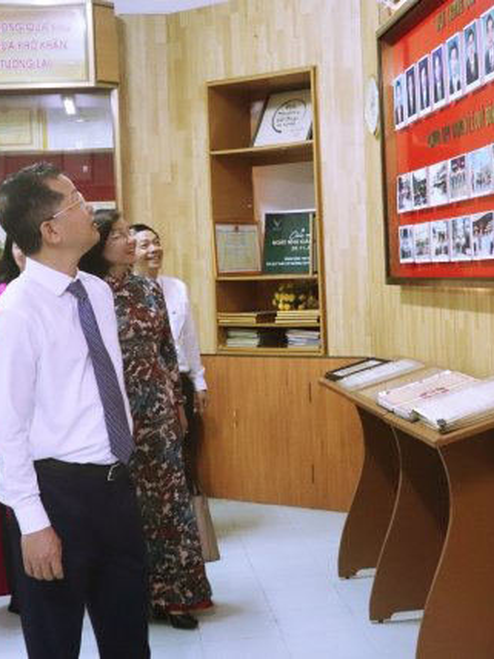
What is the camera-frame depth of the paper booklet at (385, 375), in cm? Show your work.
Opposite edges: (342, 387), (416, 361)
Real span parallel to the image plane ≈ 31.3 cm
Apparent span = sqrt((416 - 342)^2 + (387 - 361)^2) = 78 px
Focal length ≈ 950 px
Depth = focal length * real span / apparent span = 950 * 31.3 / 78 = 381.2 cm
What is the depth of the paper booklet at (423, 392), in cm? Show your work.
Opposite edges: (386, 409), (475, 379)
Real span parallel to the image plane ≈ 31.5 cm
Apparent span = sqrt((475 - 386)^2 + (409 - 379)^2) = 94 px
Depth = focal length * real span / apparent span = 950 * 31.5 / 94 = 318.4 cm
